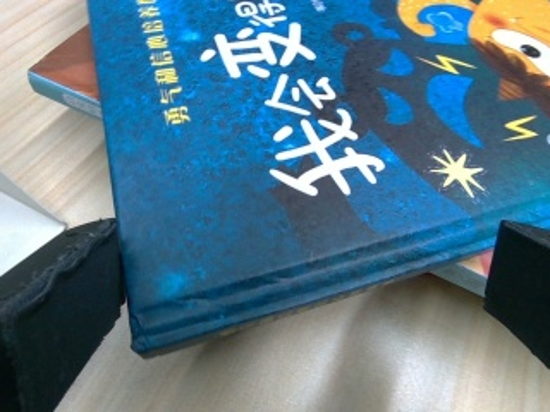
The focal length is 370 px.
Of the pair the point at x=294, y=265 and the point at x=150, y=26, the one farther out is the point at x=150, y=26.
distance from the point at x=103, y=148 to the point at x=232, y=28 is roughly 0.077 m
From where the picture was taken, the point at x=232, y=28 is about 0.137 m away.
